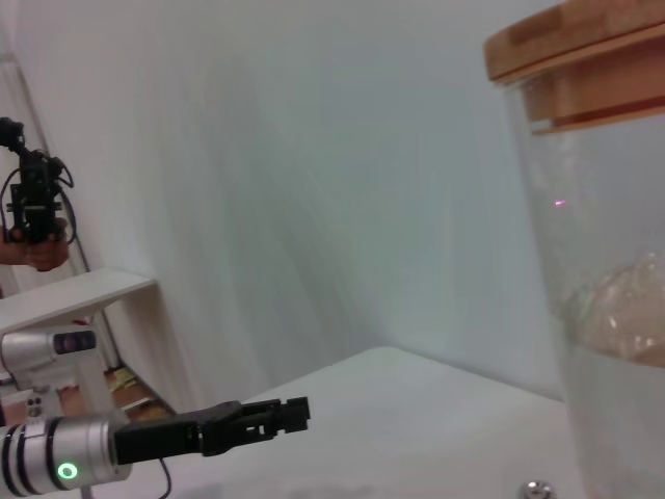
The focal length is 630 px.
> Guess how far the spot at (183, 368) is from the lens. Roughly is fine.
2.0 m.
> Would you say the spot at (300, 248) sits under 0.4 m away from the camera? Answer yes or no.
No.
> Please tell me the depth of the spot at (260, 52) as seen from the camera. Roughly is fine.
1.0 m.
> How far is the spot at (207, 303) from the spot at (139, 250)? Roughly is fine.
0.5 m.
